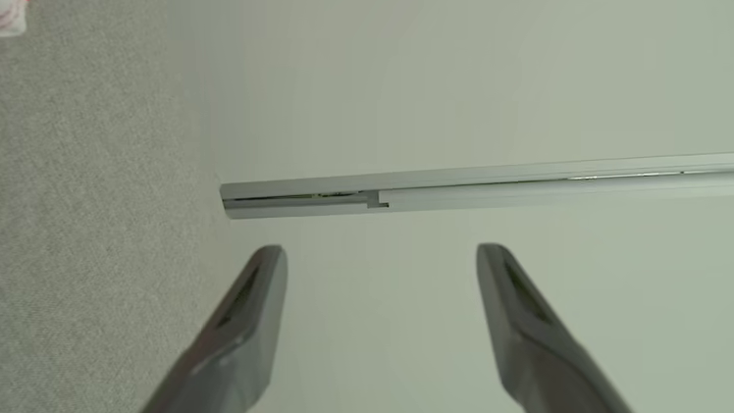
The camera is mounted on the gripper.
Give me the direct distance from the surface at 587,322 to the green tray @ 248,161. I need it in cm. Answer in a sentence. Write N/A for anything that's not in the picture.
N/A
